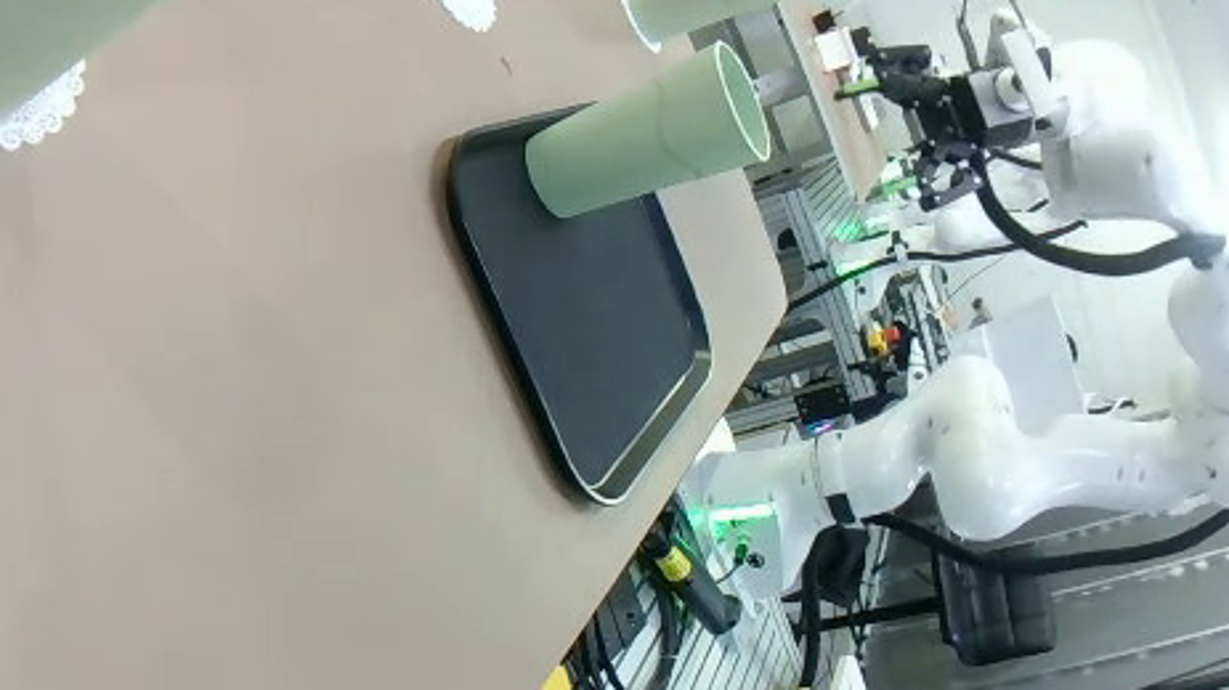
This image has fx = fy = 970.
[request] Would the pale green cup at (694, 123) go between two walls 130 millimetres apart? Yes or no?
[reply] Yes.
